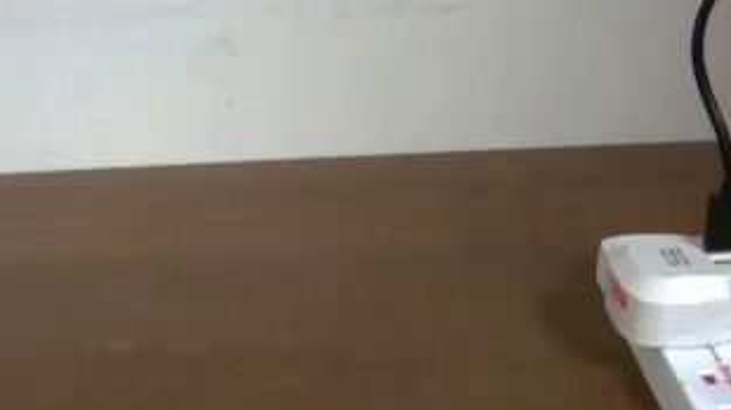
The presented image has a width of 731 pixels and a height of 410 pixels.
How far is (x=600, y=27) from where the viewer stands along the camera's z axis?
1.969 ft

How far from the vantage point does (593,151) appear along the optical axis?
62.2 centimetres

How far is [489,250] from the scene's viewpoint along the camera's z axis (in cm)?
48.8

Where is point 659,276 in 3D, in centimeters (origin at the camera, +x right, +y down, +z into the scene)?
(12.5, 3.2, 34.9)

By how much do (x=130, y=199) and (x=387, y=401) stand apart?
11.69 inches

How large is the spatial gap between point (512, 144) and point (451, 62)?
0.086 meters

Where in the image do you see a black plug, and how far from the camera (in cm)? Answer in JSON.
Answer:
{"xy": [727, 213], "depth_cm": 36.9}

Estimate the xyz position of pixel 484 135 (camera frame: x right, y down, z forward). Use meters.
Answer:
(0.091, -0.054, 0.632)

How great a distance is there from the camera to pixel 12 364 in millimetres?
388

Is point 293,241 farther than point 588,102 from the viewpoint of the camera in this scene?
No

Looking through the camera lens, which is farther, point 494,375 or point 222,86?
point 222,86

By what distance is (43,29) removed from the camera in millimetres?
572

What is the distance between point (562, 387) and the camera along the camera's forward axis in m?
0.372

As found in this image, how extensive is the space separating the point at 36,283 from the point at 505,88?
0.376 meters

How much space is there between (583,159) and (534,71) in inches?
3.00

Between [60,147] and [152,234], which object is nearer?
[152,234]

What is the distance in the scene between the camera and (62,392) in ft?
1.201

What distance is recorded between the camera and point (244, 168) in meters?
0.614
